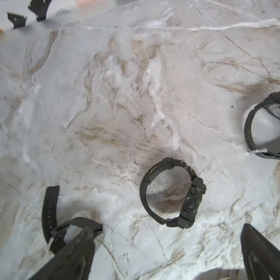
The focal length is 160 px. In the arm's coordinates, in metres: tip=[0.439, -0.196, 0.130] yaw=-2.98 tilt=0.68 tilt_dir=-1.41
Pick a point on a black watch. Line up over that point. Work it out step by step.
Black watch: pixel (172, 193)
Where the gripper would land: (163, 205)
Error right in the picture ≈ 0.012 m
Error up in the picture ≈ 0.013 m
Picture right, in the arm's axes = (cos(yaw), sin(yaw)) = (cos(-2.98), sin(-2.98)) = (-0.987, -0.161)
Picture up, in the arm's axes = (-sin(yaw), cos(yaw)) = (0.161, -0.987)
Move = error right × picture right + error up × picture up = 0.012 × (-0.987, -0.161) + 0.013 × (0.161, -0.987) = (-0.010, -0.015) m
Goal = tip + move = (0.439, -0.196) + (-0.010, -0.015) = (0.429, -0.211) m
Distance to move = √((-0.010)² + (-0.015)²) = 0.018 m
Lined up before moving (within 0.02 m)? 0.018 < 0.02, so yes
